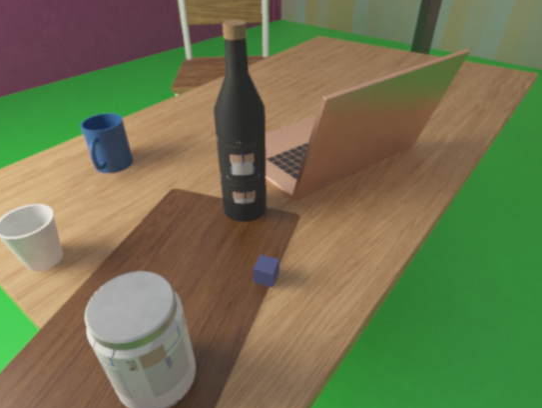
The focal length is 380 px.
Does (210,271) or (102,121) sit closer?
(210,271)

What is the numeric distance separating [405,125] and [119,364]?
2.116 feet

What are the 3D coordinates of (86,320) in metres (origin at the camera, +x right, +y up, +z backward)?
(-0.166, -0.104, -0.334)

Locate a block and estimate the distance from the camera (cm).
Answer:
[266, 270], 51.9 cm

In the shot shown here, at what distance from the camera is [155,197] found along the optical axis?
0.70 meters

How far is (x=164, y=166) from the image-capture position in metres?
0.79

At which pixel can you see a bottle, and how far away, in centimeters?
[241,132], 54.4 centimeters

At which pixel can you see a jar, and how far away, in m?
[142,340], 0.323 m

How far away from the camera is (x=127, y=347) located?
1.056ft

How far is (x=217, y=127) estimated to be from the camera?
0.56 m

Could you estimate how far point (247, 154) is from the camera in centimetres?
56.7

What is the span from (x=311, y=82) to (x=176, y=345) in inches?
38.26

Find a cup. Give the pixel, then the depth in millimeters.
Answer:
[36, 244], 523 millimeters

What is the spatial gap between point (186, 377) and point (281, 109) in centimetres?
76.0

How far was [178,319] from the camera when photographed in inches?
14.03

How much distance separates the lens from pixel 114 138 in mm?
735

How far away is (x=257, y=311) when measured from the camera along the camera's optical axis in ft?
1.64

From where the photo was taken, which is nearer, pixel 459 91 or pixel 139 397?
pixel 139 397

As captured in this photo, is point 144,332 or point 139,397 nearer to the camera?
point 144,332

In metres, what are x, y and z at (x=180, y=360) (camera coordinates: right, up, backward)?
(-0.091, -0.156, -0.374)

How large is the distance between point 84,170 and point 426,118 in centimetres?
71.0
